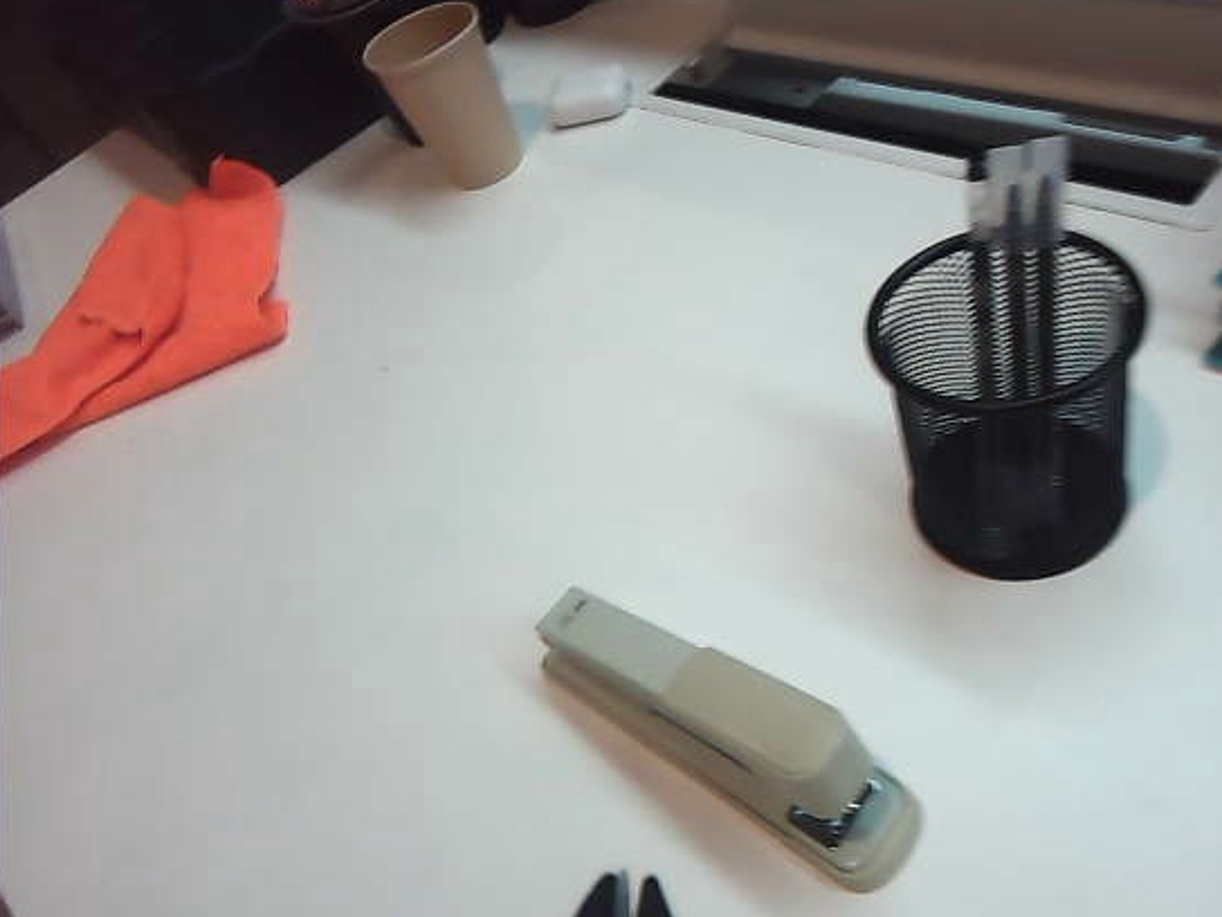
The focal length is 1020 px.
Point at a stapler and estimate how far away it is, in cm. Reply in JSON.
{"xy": [726, 731], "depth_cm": 31.8}
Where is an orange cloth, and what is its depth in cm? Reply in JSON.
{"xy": [142, 309], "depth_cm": 65.5}
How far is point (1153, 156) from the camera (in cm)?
52.3
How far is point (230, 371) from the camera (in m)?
0.622
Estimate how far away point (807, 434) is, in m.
0.462
